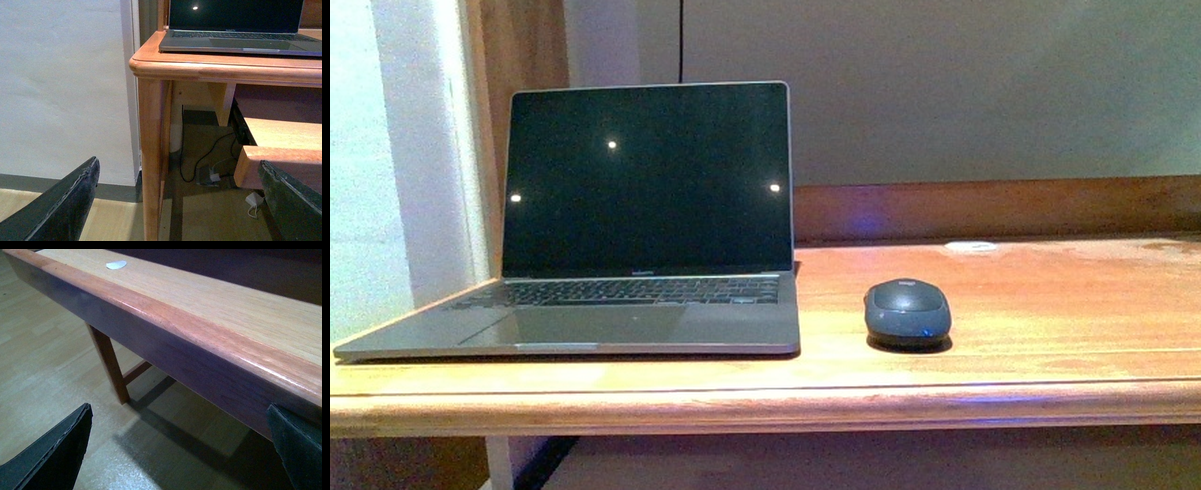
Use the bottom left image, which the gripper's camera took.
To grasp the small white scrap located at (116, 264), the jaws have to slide left.
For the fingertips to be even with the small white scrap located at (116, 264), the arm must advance 21 cm.
